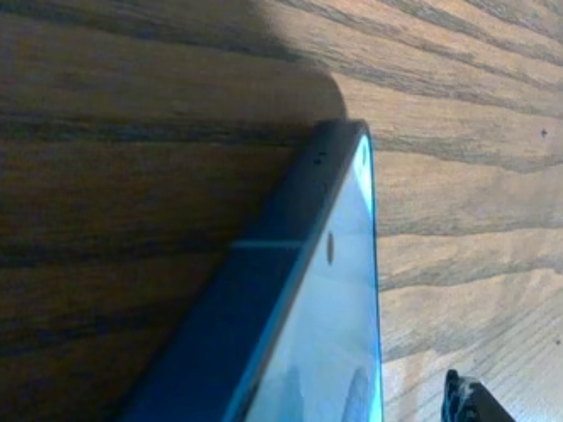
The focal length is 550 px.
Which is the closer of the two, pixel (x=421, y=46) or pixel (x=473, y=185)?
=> Pixel (x=421, y=46)
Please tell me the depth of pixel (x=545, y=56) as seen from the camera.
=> 147 mm
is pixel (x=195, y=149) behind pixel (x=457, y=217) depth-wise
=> No
